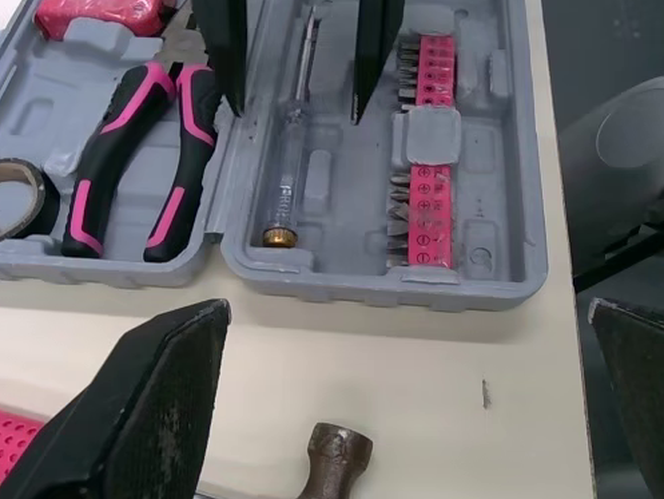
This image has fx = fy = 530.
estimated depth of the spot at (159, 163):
23.0 cm
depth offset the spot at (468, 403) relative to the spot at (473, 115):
-4.6 cm
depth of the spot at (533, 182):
19.4 cm
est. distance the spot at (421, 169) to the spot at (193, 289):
10.1 cm
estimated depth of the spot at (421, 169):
20.4 cm
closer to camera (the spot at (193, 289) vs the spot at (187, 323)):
the spot at (187, 323)
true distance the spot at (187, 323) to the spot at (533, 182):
15.2 cm
